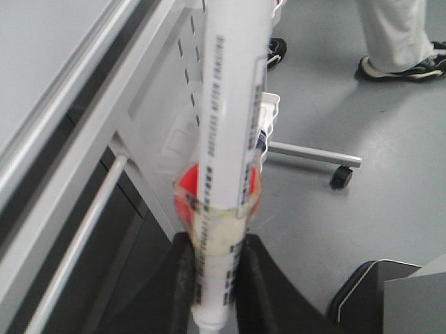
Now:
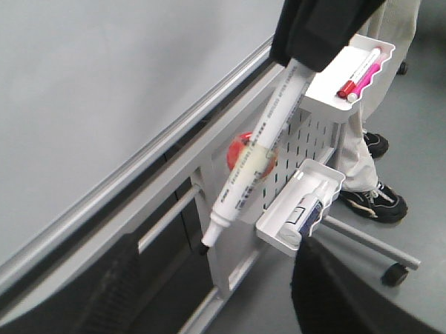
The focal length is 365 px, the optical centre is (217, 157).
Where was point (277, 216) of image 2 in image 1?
hidden
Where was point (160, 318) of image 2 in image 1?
[132, 293]
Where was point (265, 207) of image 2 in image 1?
hidden
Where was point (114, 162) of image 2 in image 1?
out of view
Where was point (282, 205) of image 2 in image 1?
hidden
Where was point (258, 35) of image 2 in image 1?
out of view
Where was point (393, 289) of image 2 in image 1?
[343, 190]
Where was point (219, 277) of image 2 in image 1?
hidden
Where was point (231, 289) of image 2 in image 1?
hidden
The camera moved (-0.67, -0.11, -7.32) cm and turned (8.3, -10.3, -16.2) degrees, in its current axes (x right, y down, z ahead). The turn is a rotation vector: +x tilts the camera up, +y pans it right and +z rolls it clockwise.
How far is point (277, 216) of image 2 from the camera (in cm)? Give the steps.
Same point in image 1: hidden, so can't triangulate
Depth by eye ≈ 65.1 cm
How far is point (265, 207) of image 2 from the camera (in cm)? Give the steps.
Same point in image 1: hidden, so can't triangulate
Depth by eye ≈ 65.7 cm
